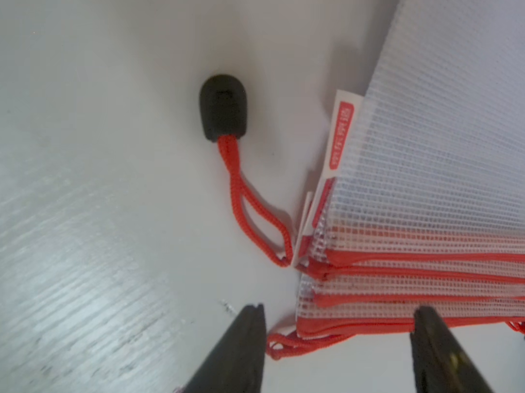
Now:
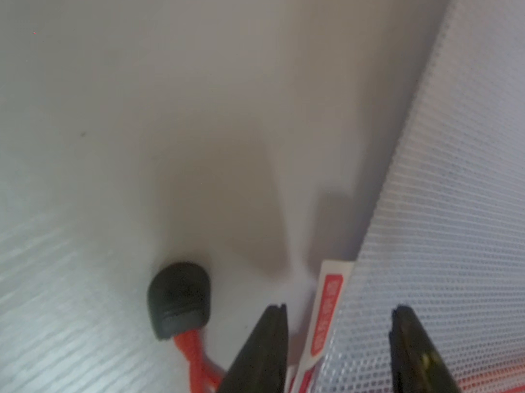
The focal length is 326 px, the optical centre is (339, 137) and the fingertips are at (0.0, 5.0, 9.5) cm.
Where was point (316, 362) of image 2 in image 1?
[334, 176]
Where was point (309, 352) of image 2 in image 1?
[328, 165]
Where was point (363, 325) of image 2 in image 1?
[369, 158]
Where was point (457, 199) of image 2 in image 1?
[451, 71]
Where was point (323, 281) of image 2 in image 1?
[338, 107]
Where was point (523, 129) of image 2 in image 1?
[512, 12]
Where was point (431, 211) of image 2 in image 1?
[427, 77]
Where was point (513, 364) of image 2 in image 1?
[497, 234]
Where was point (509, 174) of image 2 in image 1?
[498, 53]
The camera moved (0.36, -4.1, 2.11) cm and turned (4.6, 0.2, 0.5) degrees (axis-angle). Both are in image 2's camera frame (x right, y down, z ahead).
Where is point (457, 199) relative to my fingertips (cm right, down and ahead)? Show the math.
Same point in image 1: (451, 71)
Lens distortion: small, but non-square pixels can throw off triangulation
Estimated depth: about 12.7 cm
Right of the camera: about 4.6 cm
Down from the camera: about 2.2 cm
Offset = (right, down, depth) - fingertips = (4.6, 2.2, 12.7) - (0.0, 5.0, 9.5) = (4.6, -2.8, 3.2) cm
Between the fingers? no
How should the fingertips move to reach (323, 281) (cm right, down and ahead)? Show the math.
Same point in image 1: (338, 107)
Lens distortion: small
With the camera's turn undone = (338, 107) rotated by (-4.6, -0.2, -0.5) degrees = (337, 133)
Parallax in y = 133 - 281 = -148 px
Pixels from centre = 133 - 137 = -4 px
Depth = (focal length * move down - pixels from centre * move ahead) / parallax = (326 * (-4.1) - (-4) * 2.11) / (-148) = (-1336.6 - (-8.44)) / (-148) = -1328.16 / (-148) = 9.0 cm
Right of the camera: about -0.4 cm
Down from the camera: about 3.7 cm
Offset = (right, down, depth) - fingertips = (-0.4, 3.7, 9.0) - (0.0, 5.0, 9.5) = (-0.4, -1.3, -0.5) cm
Between the fingers? maybe
